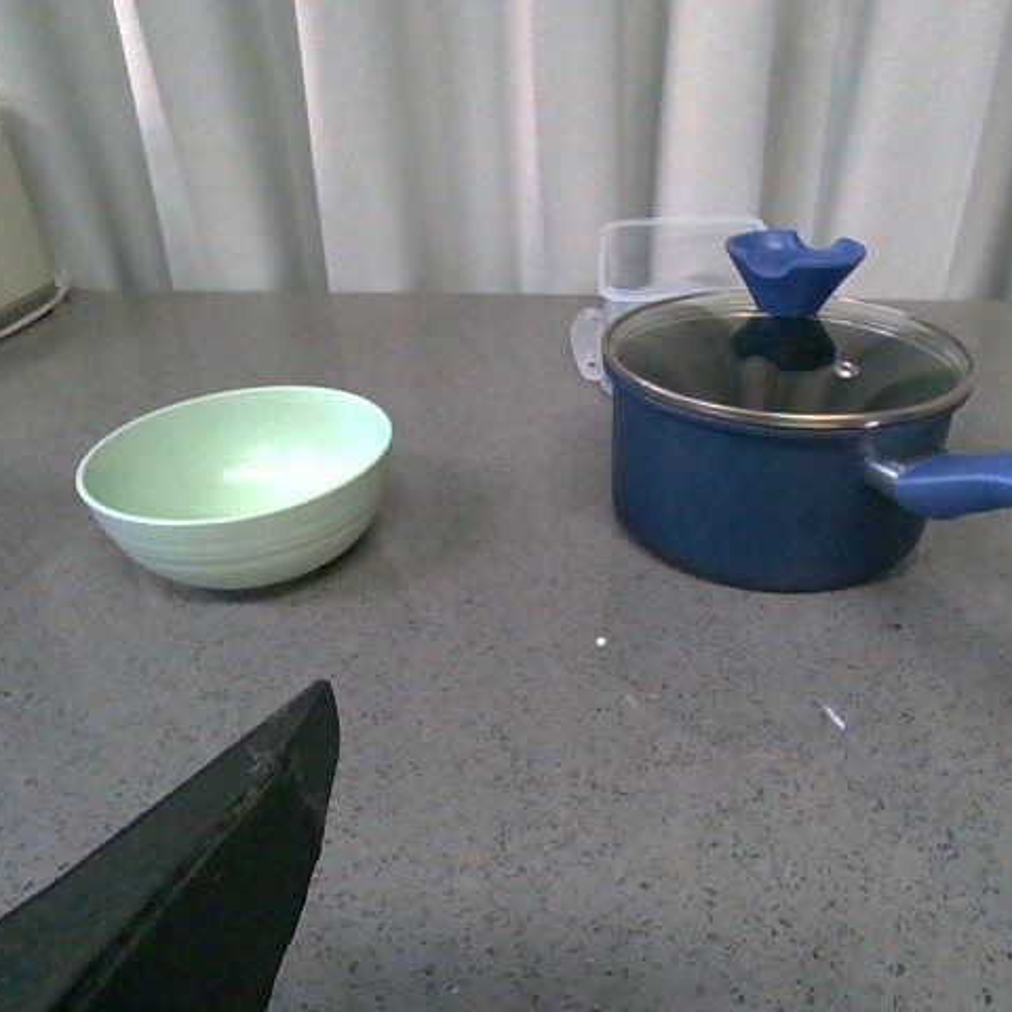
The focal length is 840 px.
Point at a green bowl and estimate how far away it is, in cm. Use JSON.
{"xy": [230, 490], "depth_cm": 43.2}
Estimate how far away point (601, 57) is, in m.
0.678
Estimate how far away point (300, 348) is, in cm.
67.3
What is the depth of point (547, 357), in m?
0.654
